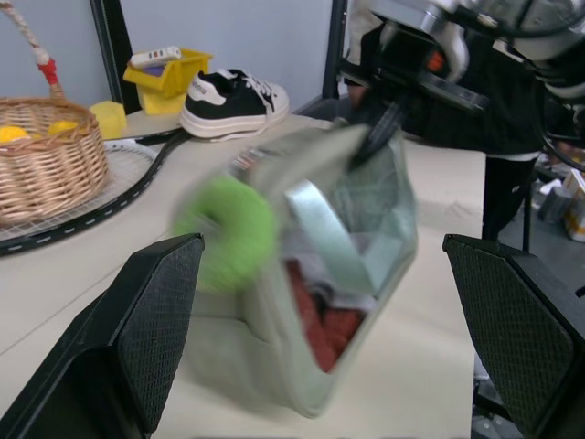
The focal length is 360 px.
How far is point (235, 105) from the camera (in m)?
0.684
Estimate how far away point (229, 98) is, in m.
0.673
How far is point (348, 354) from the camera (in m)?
0.248
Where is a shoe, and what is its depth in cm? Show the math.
Position in the image: (228, 96)
Opposite edges: (234, 69), (234, 138)
Apparent span = 138 − 69 = 69 px
Physical span ≈ 13.6 cm
Depth = focal length × physical span ÷ apparent span = 360 × 13.6 ÷ 69 = 71.0 cm
